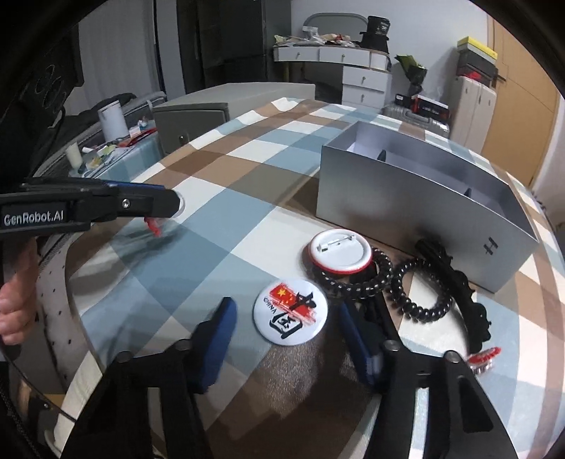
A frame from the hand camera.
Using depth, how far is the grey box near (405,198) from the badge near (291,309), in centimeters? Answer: 10.2 cm
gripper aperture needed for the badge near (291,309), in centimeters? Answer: 4.3 cm
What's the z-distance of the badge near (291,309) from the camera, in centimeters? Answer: 12.0 cm
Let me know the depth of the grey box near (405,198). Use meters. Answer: 0.127 m
